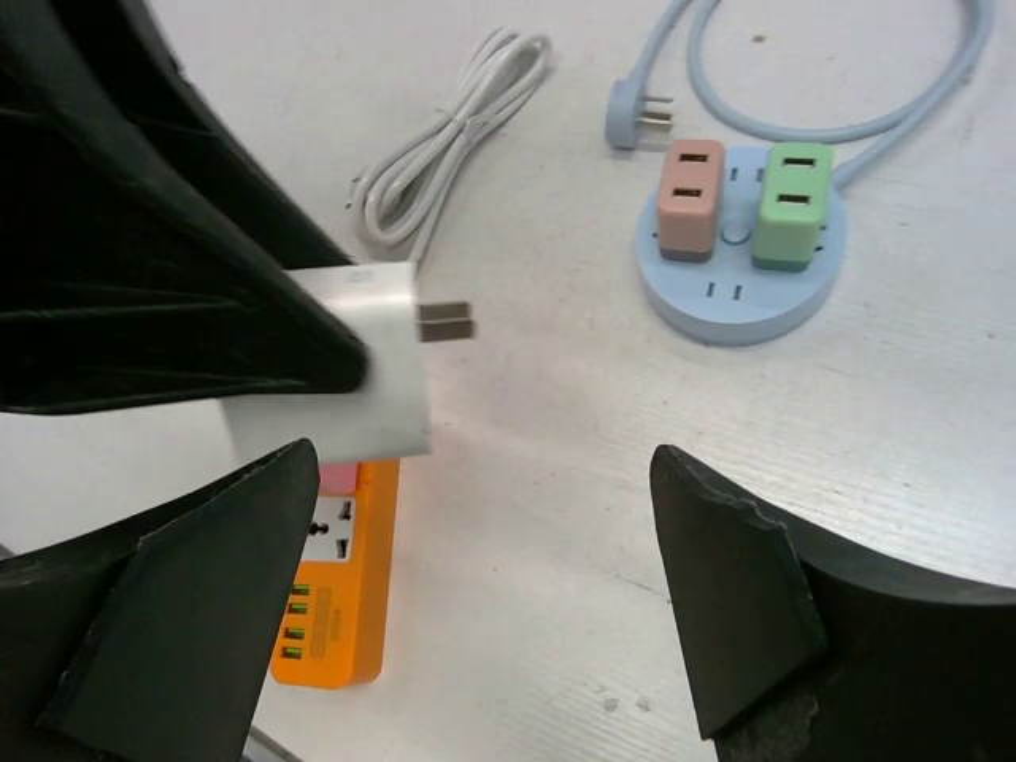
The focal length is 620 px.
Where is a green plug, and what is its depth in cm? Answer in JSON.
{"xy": [799, 167], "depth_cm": 26.3}
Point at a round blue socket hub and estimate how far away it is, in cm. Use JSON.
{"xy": [721, 300], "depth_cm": 30.2}
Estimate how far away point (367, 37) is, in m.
0.484
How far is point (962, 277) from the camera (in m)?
0.297
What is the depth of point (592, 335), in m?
0.350
